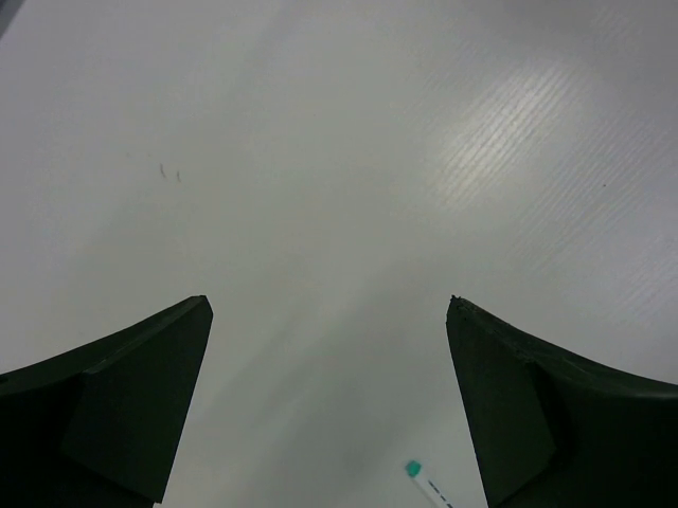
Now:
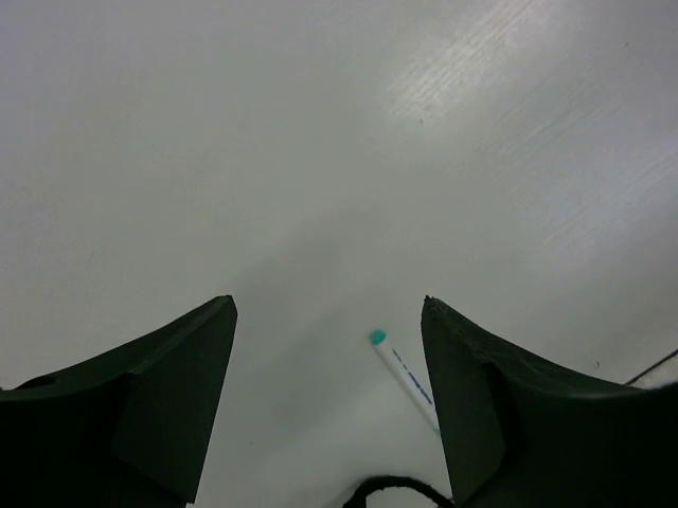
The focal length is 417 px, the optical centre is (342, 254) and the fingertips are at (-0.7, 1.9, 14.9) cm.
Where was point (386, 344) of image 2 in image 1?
[421, 477]
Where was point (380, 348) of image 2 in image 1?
[417, 481]
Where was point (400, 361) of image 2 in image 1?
[438, 492]
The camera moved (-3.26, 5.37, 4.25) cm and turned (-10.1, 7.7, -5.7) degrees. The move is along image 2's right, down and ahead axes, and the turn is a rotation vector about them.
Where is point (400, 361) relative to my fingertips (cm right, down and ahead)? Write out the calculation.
In image 1: (438, 492)
Lens distortion: small
Without the rotation = (438, 492) rotated by (10.1, -7.7, 5.7) degrees = (357, 404)
Disparity in x = 357 - 400 = -43 px
Pixels from centre = 357 - 342 = 15 px
Depth = (focal length * move right - pixels from centre * move ahead) / disparity = (417 * (-3.26) - 15 * 4.25) / (-43) = (-1359.42 - 63.75) / (-43) = -1423.17 / (-43) = 33.1 cm
Right of the camera = (x - centre x) * depth / focal length = (400 - 342) * 33.1 / 417 = 4.6 cm
Down from the camera = (y - centre y) * depth / focal length = (361 - 254) * 33.1 / 417 = 8.5 cm
From the fingertips = (right, down, depth) - fingertips = (4.6, 8.5, 33.1) - (-0.7, 1.9, 14.9) = (5.3, 6.6, 18.2) cm
Between the fingers? no
